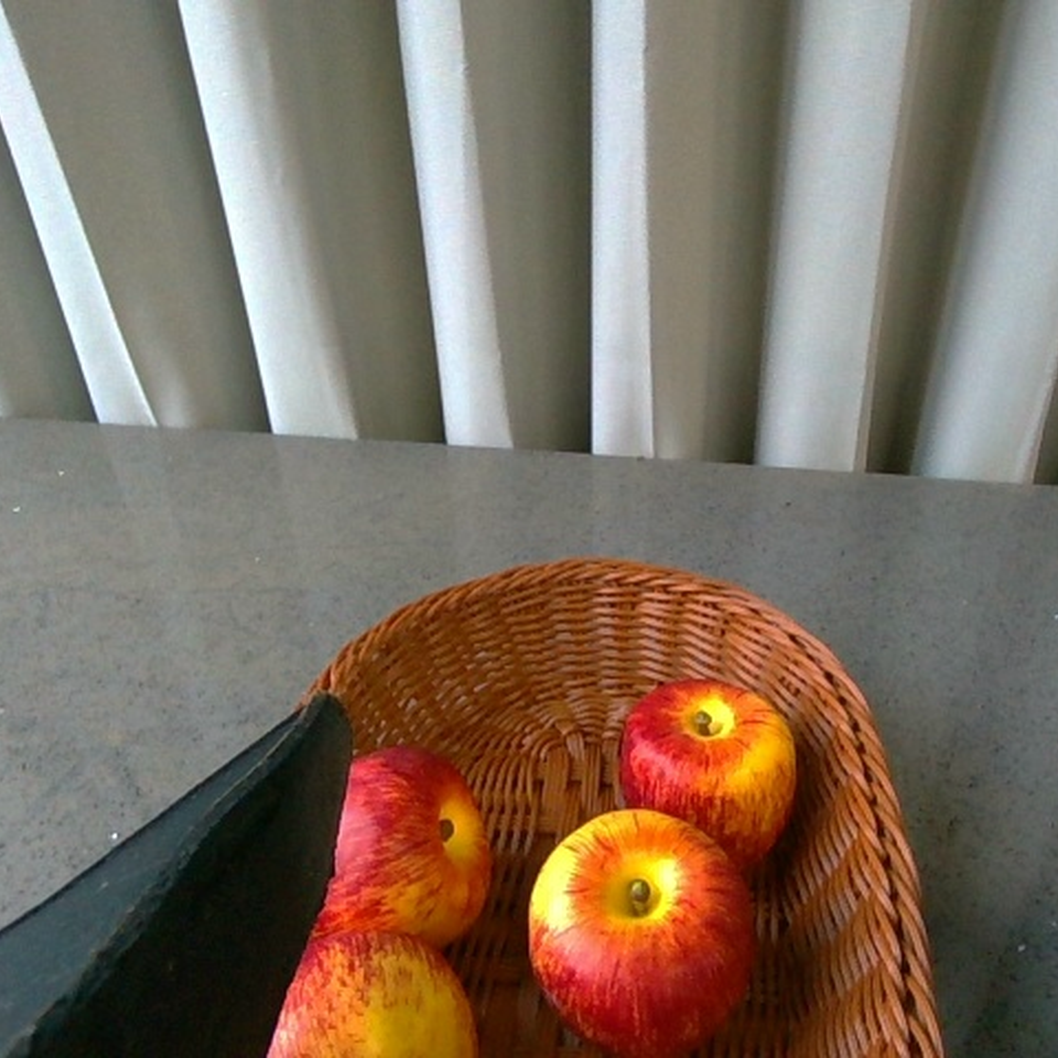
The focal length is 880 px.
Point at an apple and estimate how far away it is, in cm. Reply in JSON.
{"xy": [642, 915], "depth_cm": 27.0}
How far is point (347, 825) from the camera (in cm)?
27.7
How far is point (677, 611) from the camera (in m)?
0.43
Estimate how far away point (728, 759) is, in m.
0.32
